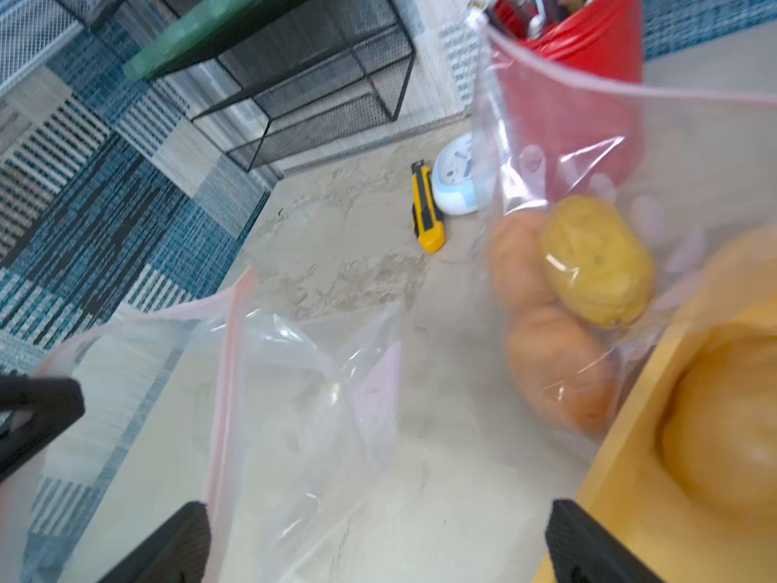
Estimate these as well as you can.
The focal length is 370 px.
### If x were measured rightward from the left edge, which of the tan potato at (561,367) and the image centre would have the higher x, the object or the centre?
The object

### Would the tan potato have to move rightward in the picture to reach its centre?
No

